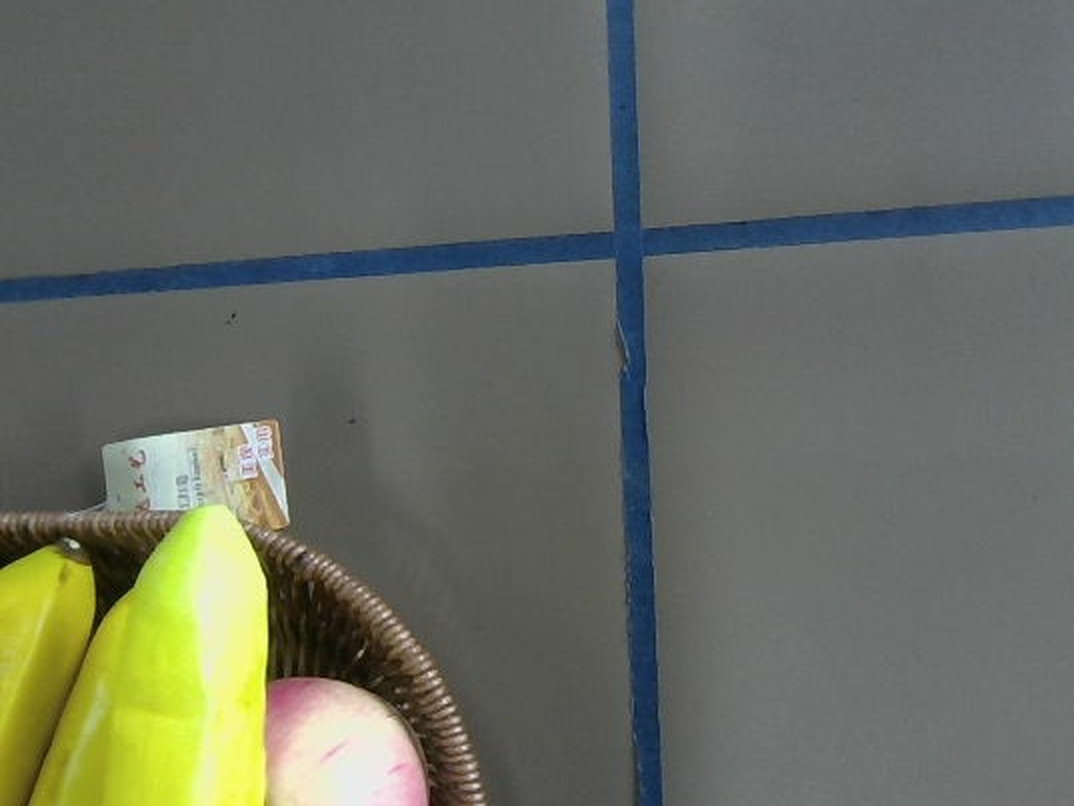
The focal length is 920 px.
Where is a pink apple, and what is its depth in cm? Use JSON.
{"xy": [349, 795], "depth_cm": 27.2}
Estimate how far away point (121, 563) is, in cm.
33.1
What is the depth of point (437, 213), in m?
0.350
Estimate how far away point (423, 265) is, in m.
0.350
